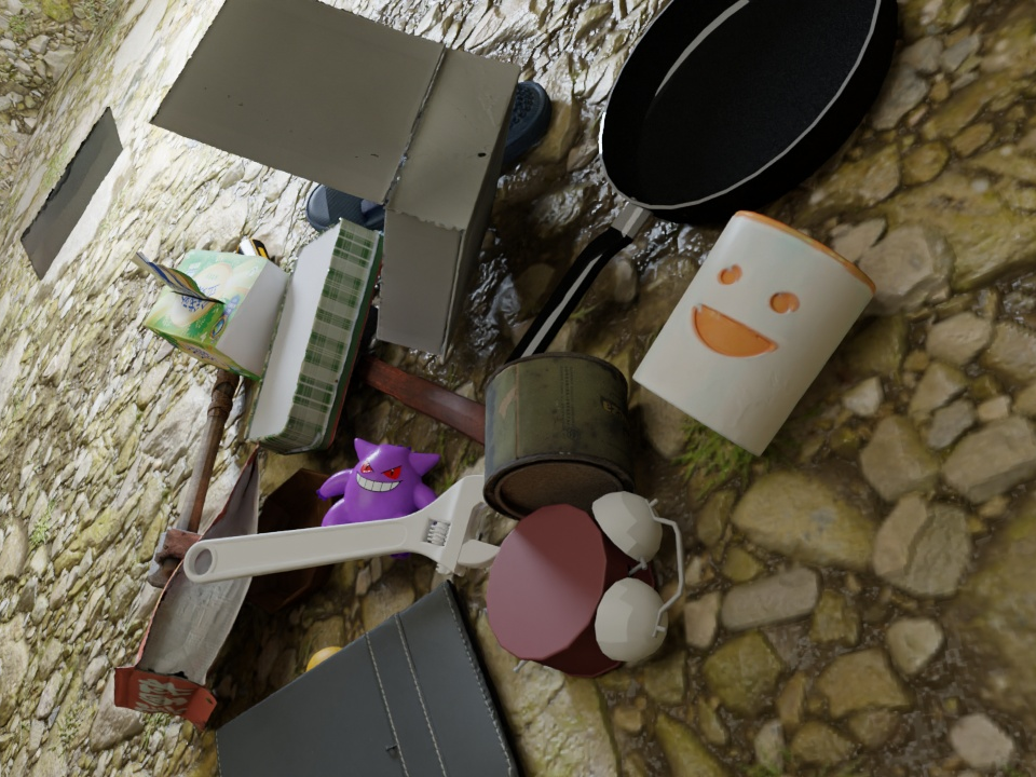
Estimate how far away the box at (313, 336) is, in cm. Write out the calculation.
Edge pixels: (349, 221), (281, 453)
True span across the view ≈ 21.7 cm
Span in the image = sqrt((349 - 281)^2 + (453 - 221)^2) = 242 px
Focal length ≈ 990 px
Depth = focal length * true span / span in the image = 990 * 21.7 / 242 = 88.8 cm
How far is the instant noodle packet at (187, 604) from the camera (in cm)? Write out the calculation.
Edge pixels: (255, 452), (179, 716)
True span across the view ≈ 23.8 cm
Span in the image = sqrt((255 - 179)^2 + (716 - 452)^2) = 275 px
Depth = focal length * true span / span in the image = 990 * 23.8 / 275 = 85.7 cm
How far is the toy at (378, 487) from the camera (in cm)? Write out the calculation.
Edge pixels: (317, 494), (436, 494)
True span across the view ≈ 9.0 cm
Span in the image = 436 - 317 = 119 px
Depth = focal length * true span / span in the image = 990 * 9.0 / 119 = 74.9 cm
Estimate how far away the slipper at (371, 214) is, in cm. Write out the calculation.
Edge pixels: (314, 230), (552, 107)
True span across the view ≈ 23.8 cm
Span in the image = sqrt((552 - 314)^2 + (230 - 107)^2) = 268 px
Depth = focal length * true span / span in the image = 990 * 23.8 / 268 = 87.9 cm
